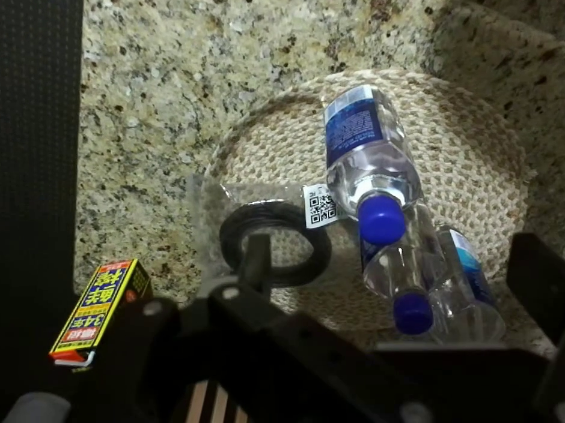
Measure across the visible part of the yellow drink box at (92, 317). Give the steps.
True size ~ 13.1 cm
Opposite edges: (54, 362), (136, 267)
Apparent size = sqrt((136 - 54)**2 + (362 - 267)**2) = 125 px
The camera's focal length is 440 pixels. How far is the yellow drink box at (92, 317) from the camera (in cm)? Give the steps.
Distance = focal length * true size / apparent size = 440 * 13.1 / 125 = 46.1 cm
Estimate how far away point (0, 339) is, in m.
2.114
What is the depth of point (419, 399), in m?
0.071
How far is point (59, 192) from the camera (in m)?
1.599
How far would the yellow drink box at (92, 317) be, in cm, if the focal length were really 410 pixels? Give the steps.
Distance = focal length * true size / apparent size = 410 * 13.1 / 125 = 43.0 cm
